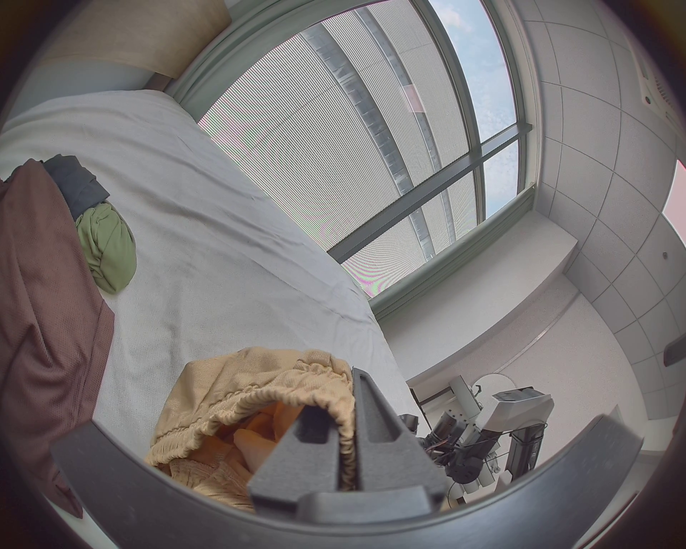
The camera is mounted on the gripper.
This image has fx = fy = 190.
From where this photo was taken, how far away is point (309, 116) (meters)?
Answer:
The depth is 0.872 m.
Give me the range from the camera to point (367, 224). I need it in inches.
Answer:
Point (367, 224) sits about 59.9 in away.
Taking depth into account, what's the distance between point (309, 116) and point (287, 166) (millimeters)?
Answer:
Straight line: 335 mm.
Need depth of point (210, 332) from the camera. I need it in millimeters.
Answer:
Around 267 mm.
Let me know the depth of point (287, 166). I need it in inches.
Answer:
Around 40.8 in.
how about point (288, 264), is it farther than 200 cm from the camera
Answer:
no
